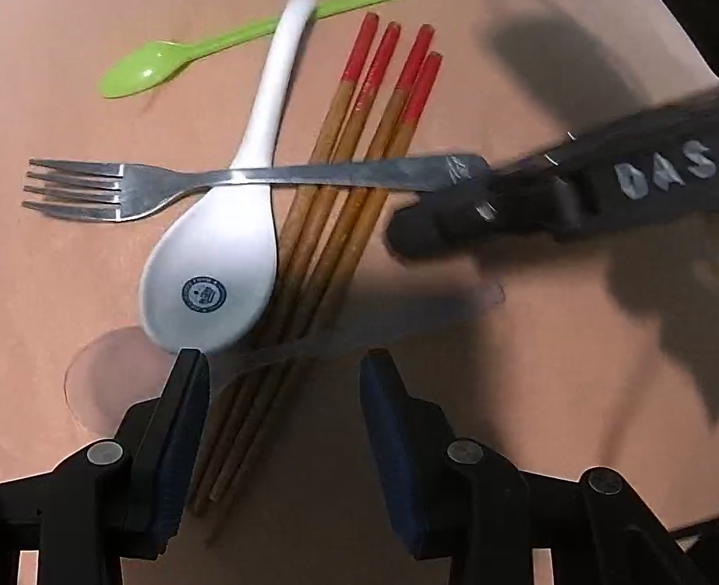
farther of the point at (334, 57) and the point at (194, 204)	The point at (334, 57).
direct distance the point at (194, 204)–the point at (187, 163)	2.2 cm.
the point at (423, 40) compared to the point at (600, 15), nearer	The point at (423, 40).
